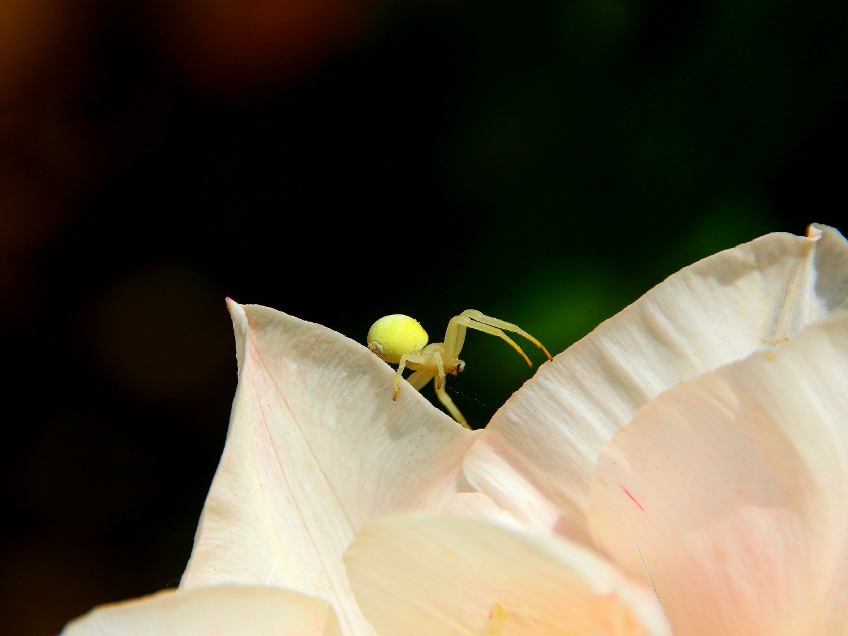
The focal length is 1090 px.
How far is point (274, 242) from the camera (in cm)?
7.6
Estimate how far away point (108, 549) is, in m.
0.079
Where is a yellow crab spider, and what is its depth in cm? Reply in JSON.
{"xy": [434, 355], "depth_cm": 9.3}
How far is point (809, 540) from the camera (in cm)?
4.6
